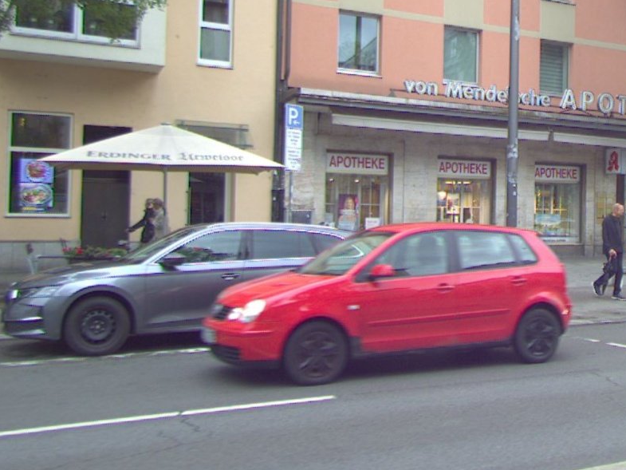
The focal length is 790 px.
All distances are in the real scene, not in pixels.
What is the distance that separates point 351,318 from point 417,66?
15.7 metres

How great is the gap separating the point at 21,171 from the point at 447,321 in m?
14.4

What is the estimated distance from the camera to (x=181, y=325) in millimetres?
10980

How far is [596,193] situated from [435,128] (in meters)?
5.84

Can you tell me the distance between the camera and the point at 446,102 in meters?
20.4

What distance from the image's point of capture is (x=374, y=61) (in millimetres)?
21724

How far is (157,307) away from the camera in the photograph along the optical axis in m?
9.73

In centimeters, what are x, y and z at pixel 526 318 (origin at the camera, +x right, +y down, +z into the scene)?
(225, 87, 813)

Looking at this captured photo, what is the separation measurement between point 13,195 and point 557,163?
585 inches

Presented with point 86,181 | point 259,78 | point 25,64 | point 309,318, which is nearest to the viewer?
point 309,318

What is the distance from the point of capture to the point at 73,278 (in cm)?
933

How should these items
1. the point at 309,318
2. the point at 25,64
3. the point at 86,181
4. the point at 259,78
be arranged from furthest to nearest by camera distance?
the point at 86,181 > the point at 259,78 > the point at 25,64 > the point at 309,318

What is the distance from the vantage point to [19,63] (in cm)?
1931

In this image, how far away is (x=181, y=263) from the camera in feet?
32.1

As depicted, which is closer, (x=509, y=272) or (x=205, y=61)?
(x=509, y=272)

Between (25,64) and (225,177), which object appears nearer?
(25,64)

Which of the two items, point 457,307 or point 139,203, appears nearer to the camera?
point 457,307

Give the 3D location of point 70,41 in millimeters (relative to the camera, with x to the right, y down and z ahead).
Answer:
(-5101, -4058, 18448)

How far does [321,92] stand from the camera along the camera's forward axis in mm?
19536

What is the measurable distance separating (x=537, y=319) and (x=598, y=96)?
51.7 feet

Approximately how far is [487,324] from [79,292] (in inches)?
177

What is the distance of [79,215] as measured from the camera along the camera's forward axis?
73.4 ft

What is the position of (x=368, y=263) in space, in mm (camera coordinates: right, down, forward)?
(554, 276, 7847)
